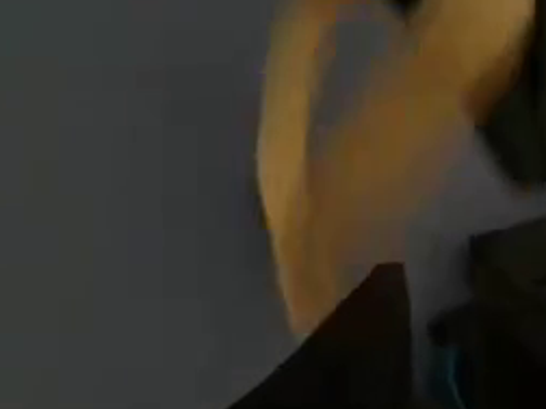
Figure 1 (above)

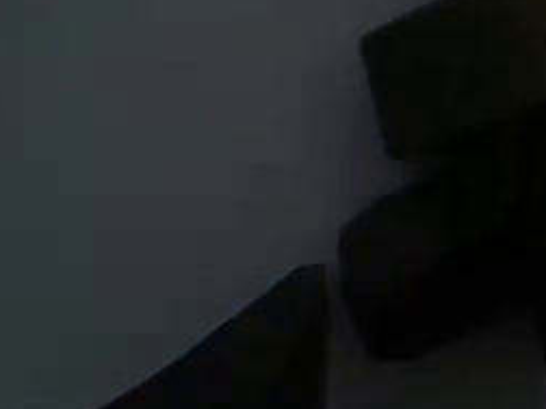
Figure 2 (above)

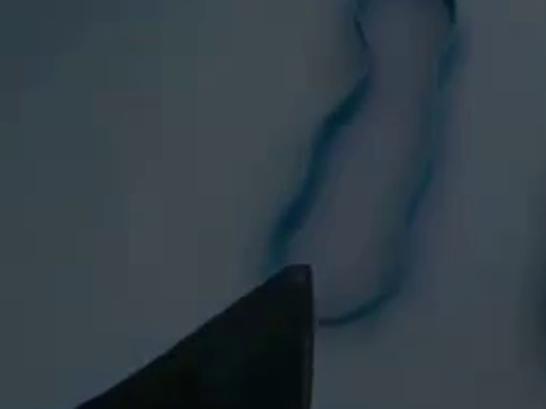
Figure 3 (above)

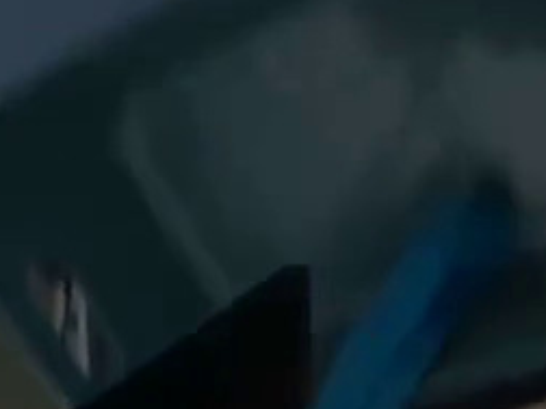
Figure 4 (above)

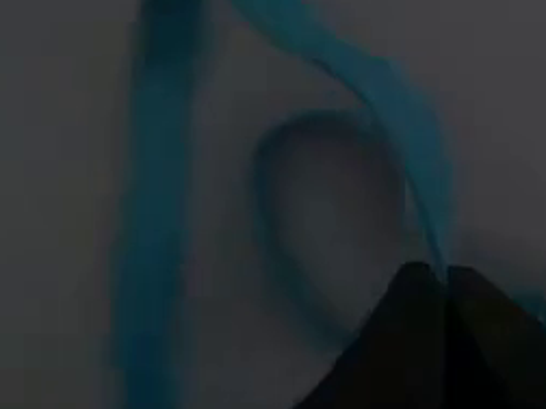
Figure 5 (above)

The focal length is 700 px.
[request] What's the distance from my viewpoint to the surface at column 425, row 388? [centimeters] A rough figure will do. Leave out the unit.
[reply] 7
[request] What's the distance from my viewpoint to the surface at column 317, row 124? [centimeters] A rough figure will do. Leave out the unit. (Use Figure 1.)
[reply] 25
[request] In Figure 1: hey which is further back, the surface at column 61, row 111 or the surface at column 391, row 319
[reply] surface at column 61, row 111
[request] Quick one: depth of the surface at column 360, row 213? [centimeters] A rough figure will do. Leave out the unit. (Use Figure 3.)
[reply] 26
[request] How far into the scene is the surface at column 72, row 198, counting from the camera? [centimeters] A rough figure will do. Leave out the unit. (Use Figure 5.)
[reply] 19
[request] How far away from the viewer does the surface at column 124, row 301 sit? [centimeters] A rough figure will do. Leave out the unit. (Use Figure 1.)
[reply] 22
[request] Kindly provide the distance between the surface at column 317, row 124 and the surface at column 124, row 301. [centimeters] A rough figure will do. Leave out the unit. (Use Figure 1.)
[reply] 9
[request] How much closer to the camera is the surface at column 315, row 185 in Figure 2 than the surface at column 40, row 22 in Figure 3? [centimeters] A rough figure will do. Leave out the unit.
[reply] 19
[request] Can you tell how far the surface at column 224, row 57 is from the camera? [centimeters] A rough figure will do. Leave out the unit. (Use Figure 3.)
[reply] 29
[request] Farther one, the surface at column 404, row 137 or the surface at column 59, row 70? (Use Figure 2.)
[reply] surface at column 59, row 70
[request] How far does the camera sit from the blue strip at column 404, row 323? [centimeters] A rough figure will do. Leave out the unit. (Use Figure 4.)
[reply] 21
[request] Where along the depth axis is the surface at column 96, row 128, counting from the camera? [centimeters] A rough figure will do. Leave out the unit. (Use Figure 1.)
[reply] 24
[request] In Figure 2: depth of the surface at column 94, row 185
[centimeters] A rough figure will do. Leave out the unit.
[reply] 13
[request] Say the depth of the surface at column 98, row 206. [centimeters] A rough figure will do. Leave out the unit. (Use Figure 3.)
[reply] 27
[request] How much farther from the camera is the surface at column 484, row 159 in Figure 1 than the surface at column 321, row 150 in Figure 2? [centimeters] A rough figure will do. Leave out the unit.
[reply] 14
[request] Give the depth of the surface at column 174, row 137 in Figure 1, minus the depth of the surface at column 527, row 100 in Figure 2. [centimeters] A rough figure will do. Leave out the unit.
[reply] 15
